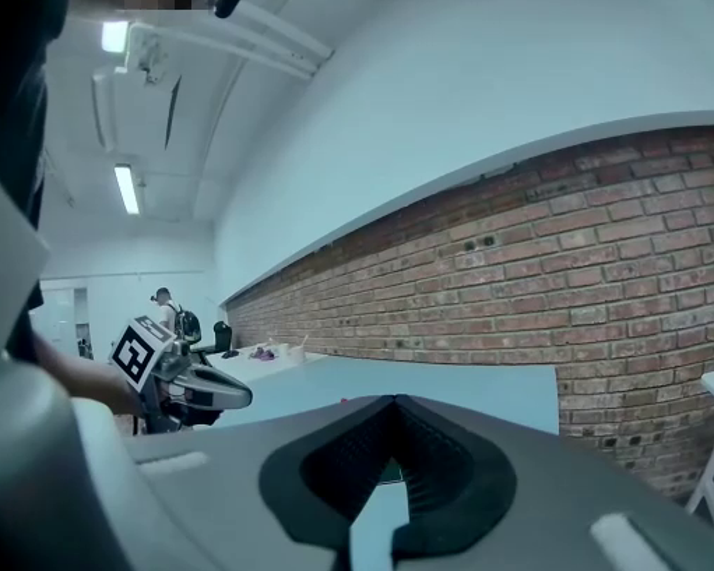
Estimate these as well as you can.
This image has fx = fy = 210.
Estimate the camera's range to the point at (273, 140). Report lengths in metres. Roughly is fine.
Somewhere near 1.62 m.
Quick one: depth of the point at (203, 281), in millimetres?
The point at (203, 281) sits about 3322 mm away.
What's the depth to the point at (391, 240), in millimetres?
I'd say 909 mm.
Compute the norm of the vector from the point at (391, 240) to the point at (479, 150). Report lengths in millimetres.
That's roughly 504 mm.
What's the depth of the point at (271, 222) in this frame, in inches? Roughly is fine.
The camera is 62 in from the point at (271, 222).
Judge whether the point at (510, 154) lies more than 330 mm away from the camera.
Yes.
